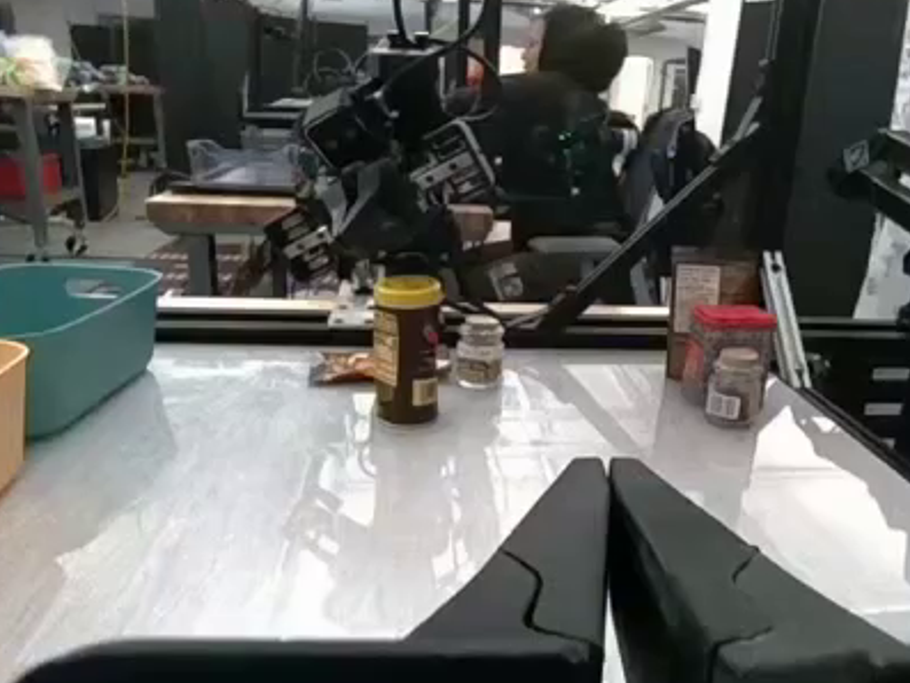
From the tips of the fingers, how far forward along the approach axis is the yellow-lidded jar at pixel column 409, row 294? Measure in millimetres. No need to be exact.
about 424 mm
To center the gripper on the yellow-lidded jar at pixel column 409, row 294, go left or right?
left
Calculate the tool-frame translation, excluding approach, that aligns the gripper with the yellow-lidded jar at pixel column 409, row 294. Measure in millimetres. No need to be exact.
108 mm to the left; 79 mm down
